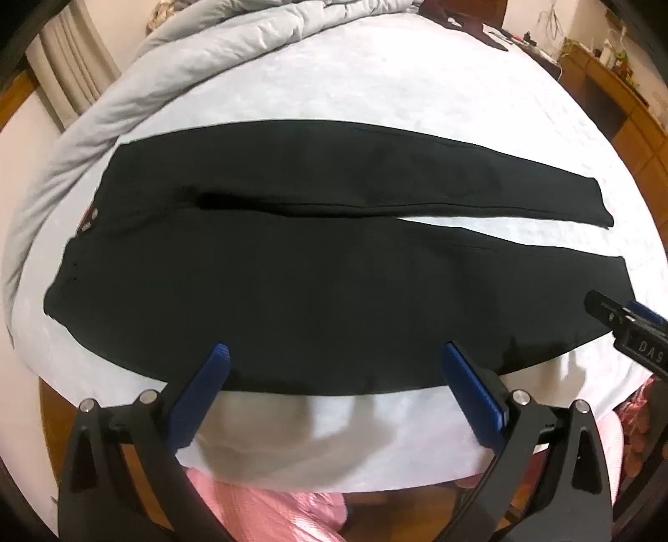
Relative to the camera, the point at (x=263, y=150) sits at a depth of 26.7 centimetres.
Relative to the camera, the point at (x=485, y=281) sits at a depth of 22.1 centimetres.
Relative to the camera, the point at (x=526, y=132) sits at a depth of 33.8 centimetres.
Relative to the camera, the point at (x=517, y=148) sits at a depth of 31.9 centimetres.
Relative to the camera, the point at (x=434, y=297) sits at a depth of 22.0 centimetres.
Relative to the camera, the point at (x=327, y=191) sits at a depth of 24.8 centimetres.
